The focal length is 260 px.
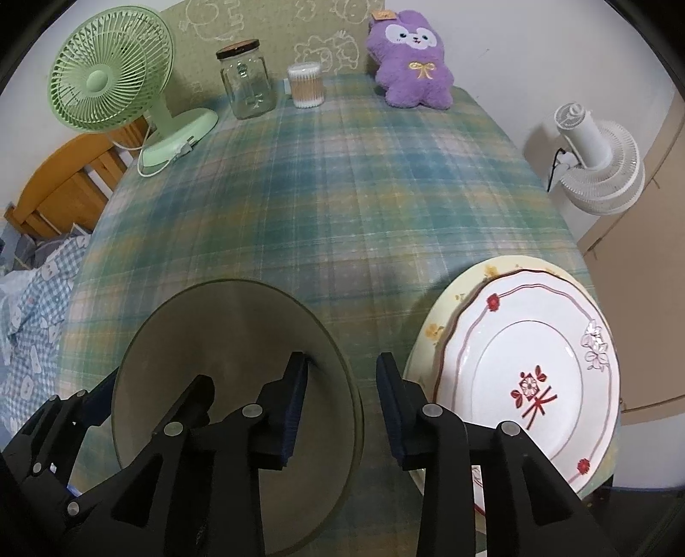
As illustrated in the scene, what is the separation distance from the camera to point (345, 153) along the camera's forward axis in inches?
11.51

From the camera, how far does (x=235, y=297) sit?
0.419 ft

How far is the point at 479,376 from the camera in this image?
0.497 feet

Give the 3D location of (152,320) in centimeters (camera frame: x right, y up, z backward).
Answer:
(-10.0, -1.5, -11.4)

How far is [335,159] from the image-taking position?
288mm

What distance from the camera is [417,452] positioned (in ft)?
0.211

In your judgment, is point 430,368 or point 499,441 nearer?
point 499,441

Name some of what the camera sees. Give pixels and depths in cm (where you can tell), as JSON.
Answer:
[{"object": "yellow-rimmed plate", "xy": [441, 317], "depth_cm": 15.6}, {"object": "white fan", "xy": [600, 163]}, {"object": "olive-green translucent bowl", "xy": [223, 343], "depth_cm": 13.9}]

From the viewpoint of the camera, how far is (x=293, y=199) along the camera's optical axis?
263mm

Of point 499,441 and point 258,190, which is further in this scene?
point 258,190

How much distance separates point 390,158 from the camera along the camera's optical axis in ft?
0.934

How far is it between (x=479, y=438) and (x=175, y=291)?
0.267 meters

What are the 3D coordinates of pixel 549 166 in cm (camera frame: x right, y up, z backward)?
(67.8, 41.2, -58.1)

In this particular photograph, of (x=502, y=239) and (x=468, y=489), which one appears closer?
(x=468, y=489)

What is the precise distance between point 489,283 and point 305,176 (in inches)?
8.79

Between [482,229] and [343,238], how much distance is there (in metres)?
0.142

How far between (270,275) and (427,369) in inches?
5.97

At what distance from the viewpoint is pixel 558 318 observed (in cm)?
15.4
